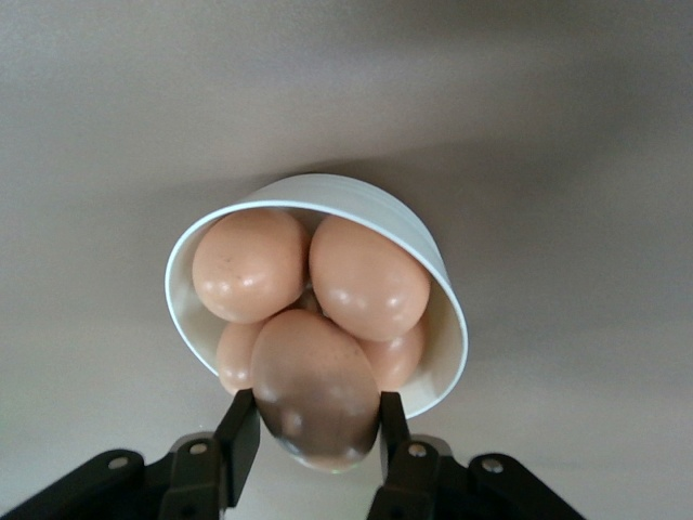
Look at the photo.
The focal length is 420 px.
### which one closer to camera, the surface at (100, 196) or the surface at (233, 376)? Use a full sentence.
Measured from the camera, the closer of the surface at (100, 196) and the surface at (233, 376) is the surface at (233, 376).

### How far from the egg at (314, 403) is the bowl at (432, 260)? No need to be exact. Use a full sentence.
Going straight from the bowl at (432, 260) to the egg at (314, 403) covers 62 mm.

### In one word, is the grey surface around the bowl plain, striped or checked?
Plain

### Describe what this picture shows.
A black two-fingered gripper is at a white bowl of brown eggs on a plain grey surface, with one egg between its fingers.

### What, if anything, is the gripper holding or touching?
The gripper has a brown egg between its two black fingers.

### If I'm looking through this camera, how far away is the bowl at (432, 260)? No need to be exact. Use a full sentence.
From the lens, the bowl at (432, 260) is about 147 mm away.

### Estimate how far from the lens the egg at (314, 403) is. No need to be exact. Use a full sentence.
The distance from the camera to the egg at (314, 403) is 135 mm.

